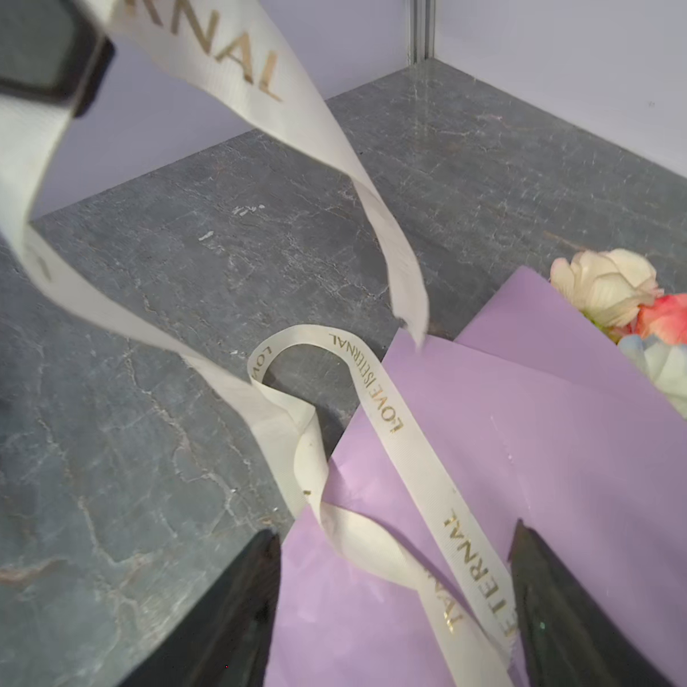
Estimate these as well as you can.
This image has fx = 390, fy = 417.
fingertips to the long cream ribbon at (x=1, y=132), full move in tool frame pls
7.4 centimeters to the left, 8.6 centimeters up, 2.1 centimeters forward

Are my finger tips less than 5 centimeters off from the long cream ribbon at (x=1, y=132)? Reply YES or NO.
NO

